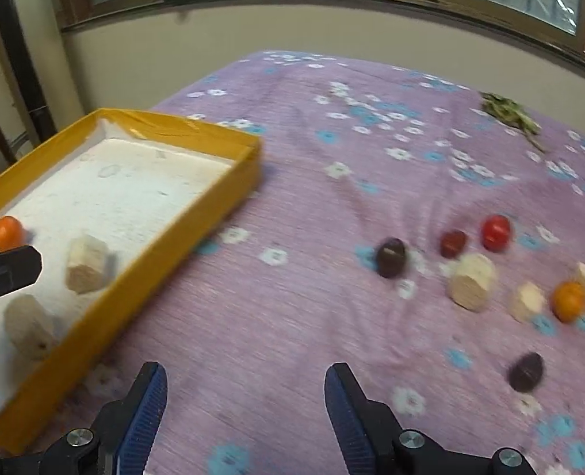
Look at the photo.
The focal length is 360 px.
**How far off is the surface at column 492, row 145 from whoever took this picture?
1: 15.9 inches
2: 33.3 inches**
1

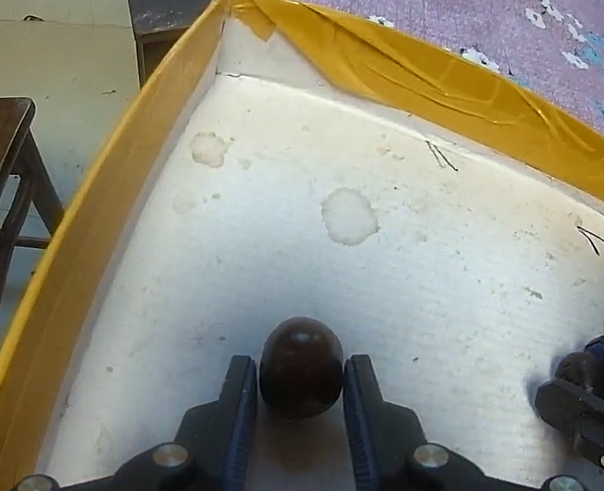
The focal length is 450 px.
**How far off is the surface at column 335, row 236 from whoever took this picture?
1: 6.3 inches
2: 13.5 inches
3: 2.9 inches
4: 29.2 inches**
1

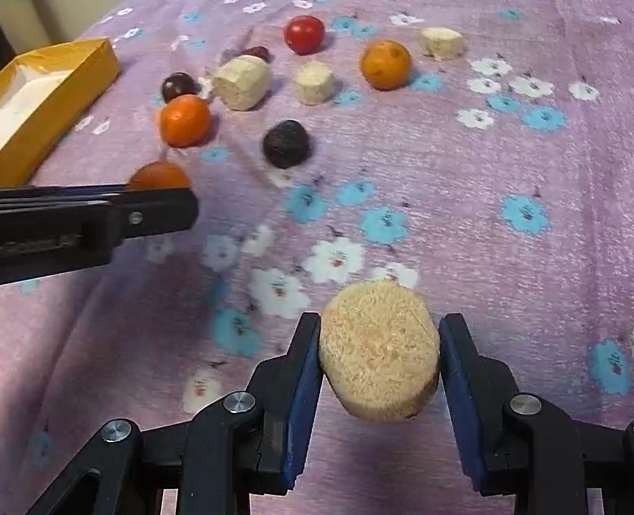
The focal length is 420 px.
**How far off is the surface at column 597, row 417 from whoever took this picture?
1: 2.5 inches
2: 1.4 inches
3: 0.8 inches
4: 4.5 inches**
4

